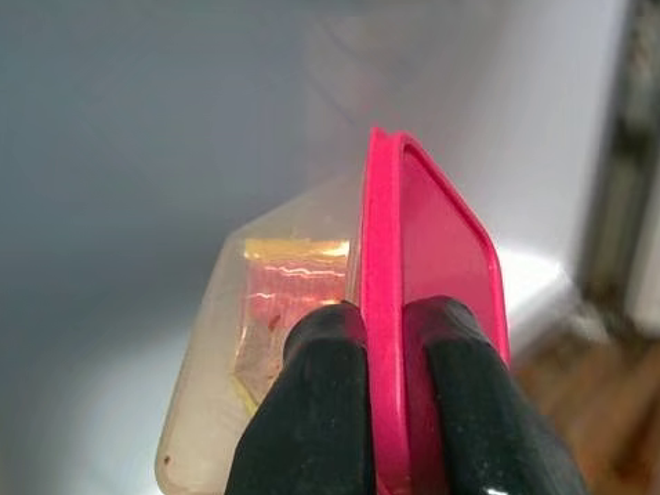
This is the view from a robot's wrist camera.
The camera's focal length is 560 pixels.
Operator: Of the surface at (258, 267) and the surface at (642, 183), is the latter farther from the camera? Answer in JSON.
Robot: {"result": true}
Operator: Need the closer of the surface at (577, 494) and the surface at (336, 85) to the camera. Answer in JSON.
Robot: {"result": "surface at (577, 494)"}
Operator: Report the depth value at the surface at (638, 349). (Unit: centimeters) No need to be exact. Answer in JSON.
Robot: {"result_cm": 35}
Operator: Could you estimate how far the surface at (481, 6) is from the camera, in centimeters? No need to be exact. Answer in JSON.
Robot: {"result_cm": 36}
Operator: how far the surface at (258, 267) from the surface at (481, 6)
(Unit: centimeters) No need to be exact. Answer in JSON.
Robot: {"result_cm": 29}
